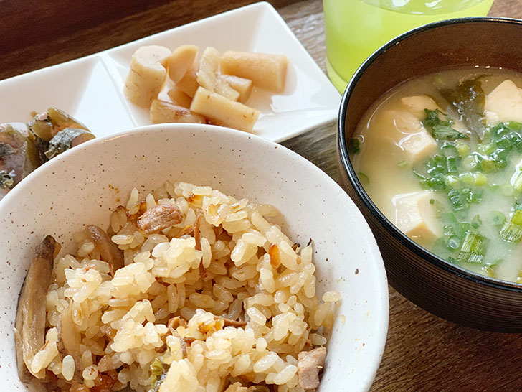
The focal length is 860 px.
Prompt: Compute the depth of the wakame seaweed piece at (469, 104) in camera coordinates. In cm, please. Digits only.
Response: 33.1

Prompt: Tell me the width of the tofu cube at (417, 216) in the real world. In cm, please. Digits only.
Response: 1.5

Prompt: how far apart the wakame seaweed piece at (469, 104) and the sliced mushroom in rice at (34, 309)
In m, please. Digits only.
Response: 0.180

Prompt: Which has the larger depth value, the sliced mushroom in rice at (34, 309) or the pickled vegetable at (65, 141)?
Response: pickled vegetable

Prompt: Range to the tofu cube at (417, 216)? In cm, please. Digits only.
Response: 29.3

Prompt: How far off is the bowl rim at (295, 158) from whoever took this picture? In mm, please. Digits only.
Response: 269

